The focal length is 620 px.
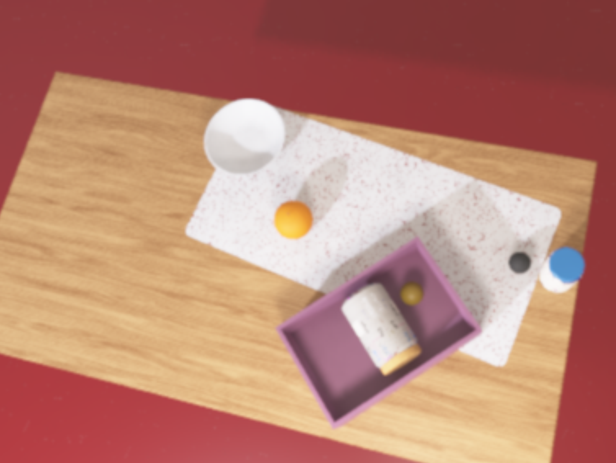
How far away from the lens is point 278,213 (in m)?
1.170

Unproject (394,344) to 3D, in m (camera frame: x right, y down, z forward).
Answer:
(0.147, 0.191, 1.038)

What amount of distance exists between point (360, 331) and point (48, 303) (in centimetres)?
64.7

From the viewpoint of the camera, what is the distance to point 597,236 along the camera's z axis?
1975 millimetres

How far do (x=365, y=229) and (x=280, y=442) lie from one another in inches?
43.40

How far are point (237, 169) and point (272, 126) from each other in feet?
0.369

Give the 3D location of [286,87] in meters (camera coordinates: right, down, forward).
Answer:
(-0.078, -0.546, 2.375)

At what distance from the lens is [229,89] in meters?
2.426

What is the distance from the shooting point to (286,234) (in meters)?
1.170

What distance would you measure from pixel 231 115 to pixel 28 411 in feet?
4.959

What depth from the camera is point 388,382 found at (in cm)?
110.5

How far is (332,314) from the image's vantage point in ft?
3.804

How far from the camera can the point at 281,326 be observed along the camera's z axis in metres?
1.101

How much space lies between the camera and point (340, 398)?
1.116 meters

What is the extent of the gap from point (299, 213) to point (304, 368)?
282mm

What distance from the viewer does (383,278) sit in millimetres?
1156

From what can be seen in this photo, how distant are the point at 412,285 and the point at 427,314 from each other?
0.066 metres

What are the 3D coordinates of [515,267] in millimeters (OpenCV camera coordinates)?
(370, 65, 1076)
